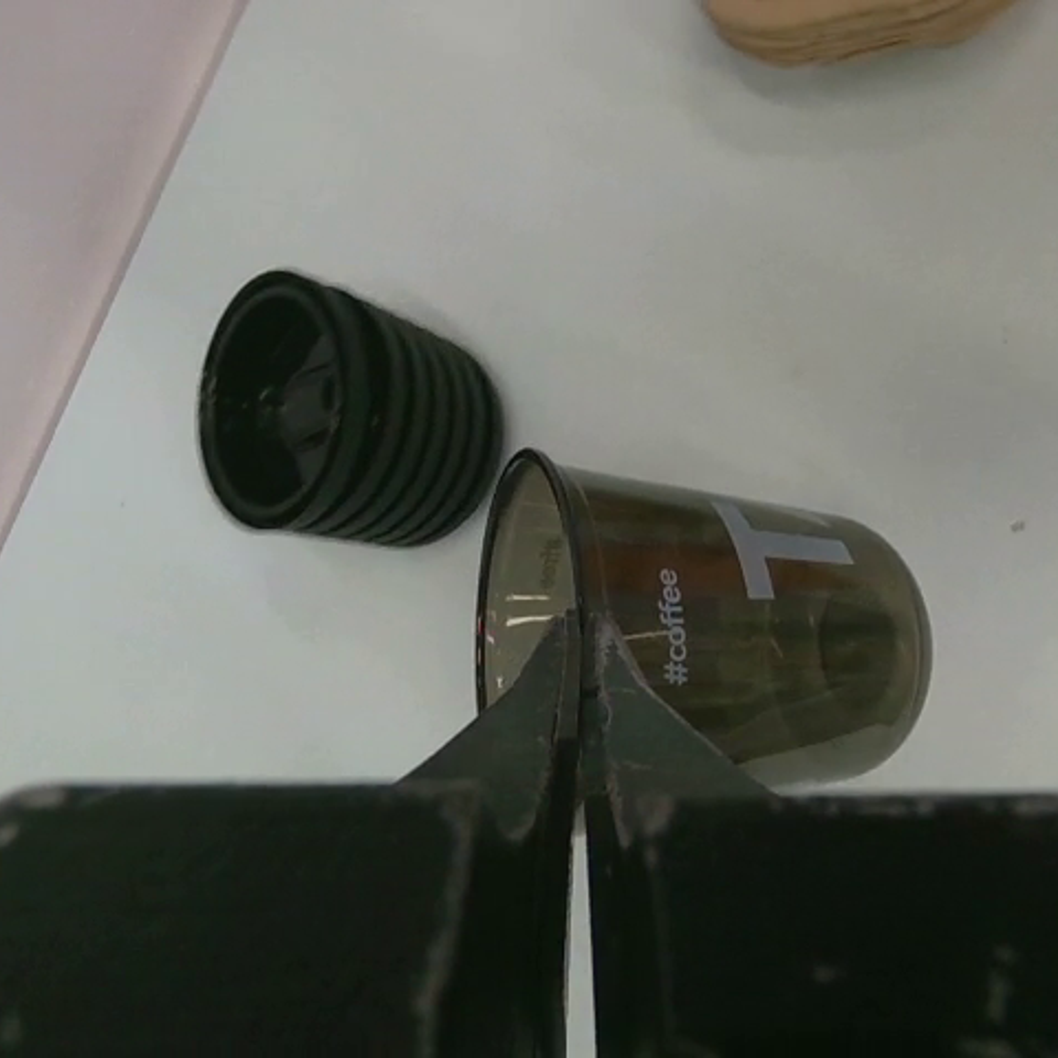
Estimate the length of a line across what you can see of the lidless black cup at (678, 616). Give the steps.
Real size ≈ 9.9 cm
Edges: (481, 574), (928, 669)
Size in pixels = sqrt((928 - 481)^2 + (669 - 574)^2) = 457 px
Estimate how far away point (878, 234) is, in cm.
28.7
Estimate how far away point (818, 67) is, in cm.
29.9
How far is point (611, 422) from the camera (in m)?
0.332
